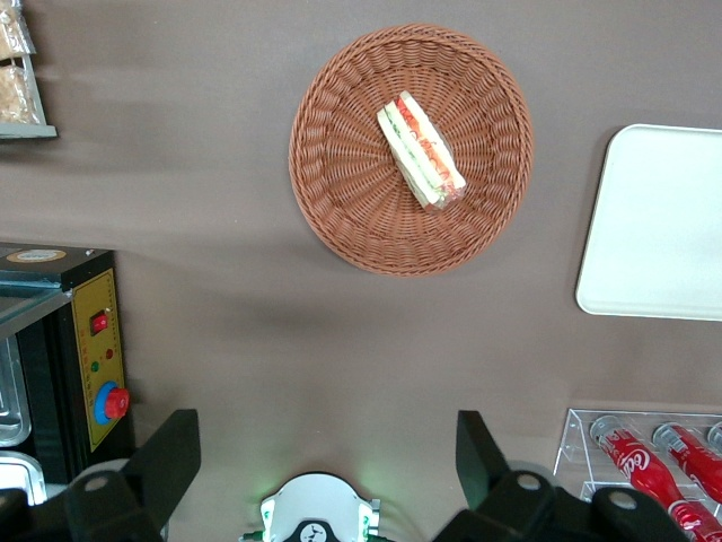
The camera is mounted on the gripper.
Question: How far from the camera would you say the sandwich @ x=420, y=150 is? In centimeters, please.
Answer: The camera is 48.4cm from the sandwich @ x=420, y=150.

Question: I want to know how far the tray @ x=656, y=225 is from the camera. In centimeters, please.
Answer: Looks like 61.1cm.

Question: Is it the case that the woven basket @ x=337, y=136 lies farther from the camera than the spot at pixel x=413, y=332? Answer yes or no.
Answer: no

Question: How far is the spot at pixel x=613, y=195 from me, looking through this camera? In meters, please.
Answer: Close to 0.597m.

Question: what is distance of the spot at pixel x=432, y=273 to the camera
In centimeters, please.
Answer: Close to 57.0cm.

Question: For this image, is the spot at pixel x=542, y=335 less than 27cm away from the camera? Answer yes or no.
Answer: no

